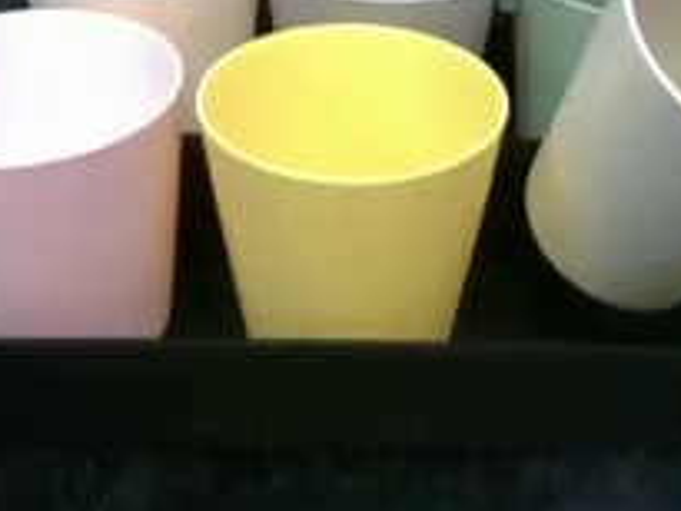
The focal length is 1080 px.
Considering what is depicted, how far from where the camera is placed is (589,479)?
0.284 metres

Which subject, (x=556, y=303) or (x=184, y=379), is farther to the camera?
(x=556, y=303)

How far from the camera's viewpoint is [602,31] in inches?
9.74

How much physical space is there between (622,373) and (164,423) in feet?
0.382

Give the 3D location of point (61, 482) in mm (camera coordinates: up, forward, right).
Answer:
(-57, 286, -70)

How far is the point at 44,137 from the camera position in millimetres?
301

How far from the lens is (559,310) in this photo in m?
0.336

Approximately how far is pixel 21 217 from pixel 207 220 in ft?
0.336

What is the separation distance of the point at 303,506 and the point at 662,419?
9.5 centimetres

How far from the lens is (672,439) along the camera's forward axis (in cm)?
28.6

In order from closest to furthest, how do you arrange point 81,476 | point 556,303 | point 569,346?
point 569,346
point 81,476
point 556,303

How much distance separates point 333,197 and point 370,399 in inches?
2.40

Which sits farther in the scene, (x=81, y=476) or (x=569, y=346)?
(x=81, y=476)

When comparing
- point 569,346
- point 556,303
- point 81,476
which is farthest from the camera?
point 556,303

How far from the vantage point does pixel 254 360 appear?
0.868 feet

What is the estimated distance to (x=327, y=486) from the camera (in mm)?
284

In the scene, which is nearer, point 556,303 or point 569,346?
point 569,346

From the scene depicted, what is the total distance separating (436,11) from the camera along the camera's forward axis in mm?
324

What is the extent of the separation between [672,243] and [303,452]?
0.113m

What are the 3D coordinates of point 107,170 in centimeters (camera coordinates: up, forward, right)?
(2.0, 25.6, -5.3)

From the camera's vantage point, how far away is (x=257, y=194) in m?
0.248

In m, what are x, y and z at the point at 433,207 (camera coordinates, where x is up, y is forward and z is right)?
(0.011, 0.247, 0.022)

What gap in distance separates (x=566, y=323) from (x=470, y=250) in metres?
0.068
